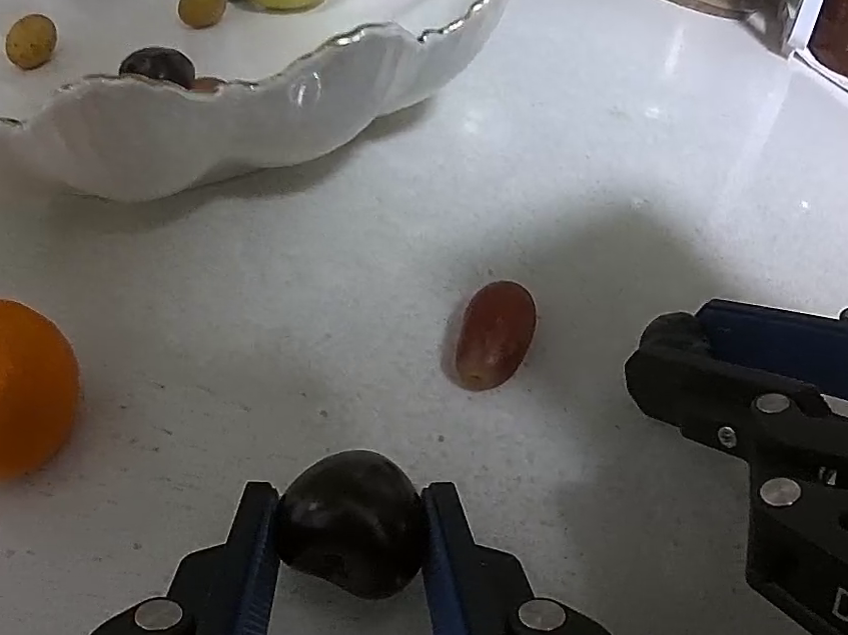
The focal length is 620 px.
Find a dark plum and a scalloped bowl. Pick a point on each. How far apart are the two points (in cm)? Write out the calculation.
Dark plum: pixel (349, 533), depth ≈ 10.6 cm
Scalloped bowl: pixel (355, 105), depth ≈ 15.9 cm
Difference across the image ≈ 9.9 cm
Depth difference = 15.9 - 10.6 = 5.3 cm
Total distance = √(difference across the image² + depth difference²) = √(9.9² + 5.3²) = 11.2 cm
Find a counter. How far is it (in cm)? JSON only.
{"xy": [657, 183], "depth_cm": 21.4}
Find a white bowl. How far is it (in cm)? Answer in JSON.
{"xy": [195, 135], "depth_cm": 14.3}
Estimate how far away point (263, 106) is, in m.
0.14
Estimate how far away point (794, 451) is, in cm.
8.2
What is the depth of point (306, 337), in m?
0.17
